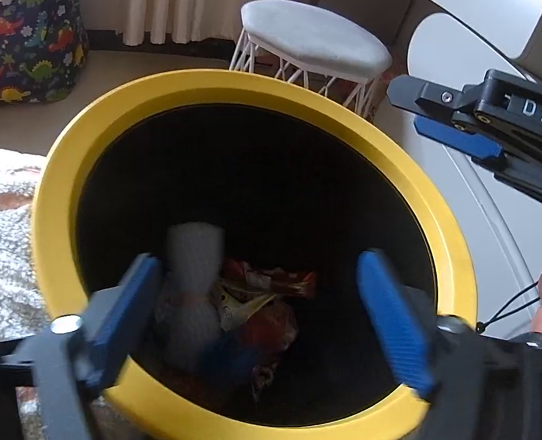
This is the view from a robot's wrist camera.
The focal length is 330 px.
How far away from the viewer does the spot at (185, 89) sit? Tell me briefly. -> Seen from the camera, the spot at (185, 89) lies at a depth of 21.9 centimeters.
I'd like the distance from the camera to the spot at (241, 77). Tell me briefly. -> The depth of the spot at (241, 77) is 24.9 centimeters.
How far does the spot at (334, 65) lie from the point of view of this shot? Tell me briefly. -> From where the picture was taken, the spot at (334, 65) is about 55.1 centimeters away.
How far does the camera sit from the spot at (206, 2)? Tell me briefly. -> The camera sees the spot at (206, 2) at a depth of 96.5 centimeters.
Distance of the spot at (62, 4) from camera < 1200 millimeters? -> Yes
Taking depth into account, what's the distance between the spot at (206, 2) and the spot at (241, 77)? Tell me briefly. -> The real-world distance between the spot at (206, 2) and the spot at (241, 77) is approximately 98.5 centimeters.
